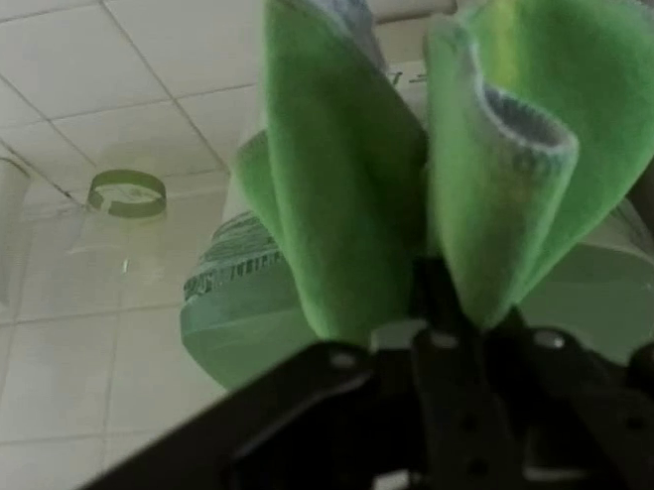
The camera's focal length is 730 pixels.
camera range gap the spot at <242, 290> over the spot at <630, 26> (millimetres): 224
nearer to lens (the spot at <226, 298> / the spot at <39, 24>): spot at <226, 298>
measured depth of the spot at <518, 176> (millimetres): 130
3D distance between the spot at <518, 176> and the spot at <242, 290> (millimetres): 260
